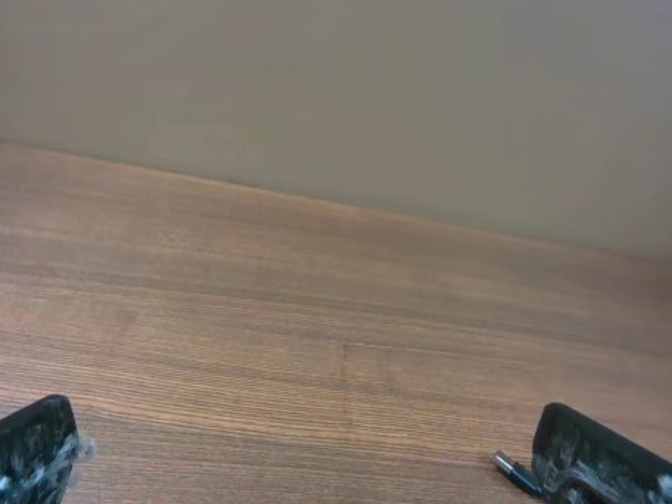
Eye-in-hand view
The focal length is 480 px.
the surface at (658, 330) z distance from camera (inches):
21
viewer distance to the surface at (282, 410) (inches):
12
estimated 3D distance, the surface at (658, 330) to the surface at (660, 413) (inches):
6
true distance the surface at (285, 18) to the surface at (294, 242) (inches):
10
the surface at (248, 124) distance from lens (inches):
23
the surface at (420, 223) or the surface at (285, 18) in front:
surface at (285, 18)
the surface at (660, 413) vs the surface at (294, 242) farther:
surface at (294, 242)
